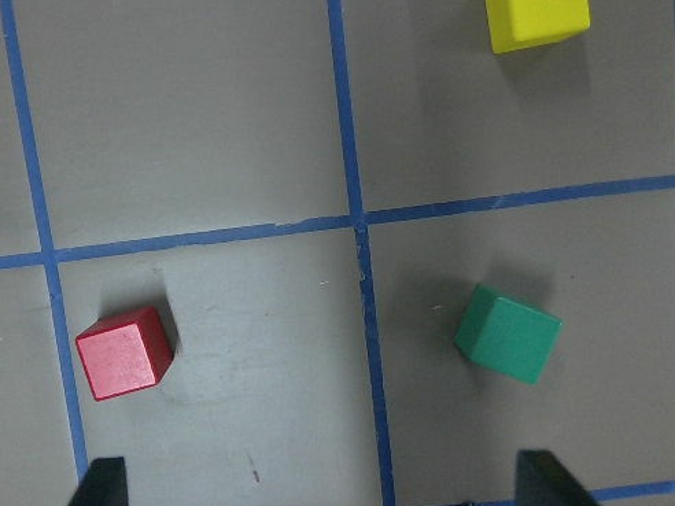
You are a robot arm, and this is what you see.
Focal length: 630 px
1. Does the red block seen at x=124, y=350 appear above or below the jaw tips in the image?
In the image, the red block seen at x=124, y=350 is above the jaw tips.
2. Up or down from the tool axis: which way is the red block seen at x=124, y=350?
Shift down.
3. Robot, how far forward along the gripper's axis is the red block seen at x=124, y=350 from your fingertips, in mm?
The red block seen at x=124, y=350: 280 millimetres.
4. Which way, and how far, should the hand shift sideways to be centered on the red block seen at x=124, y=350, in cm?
Should be 11.3 centimetres to the left.
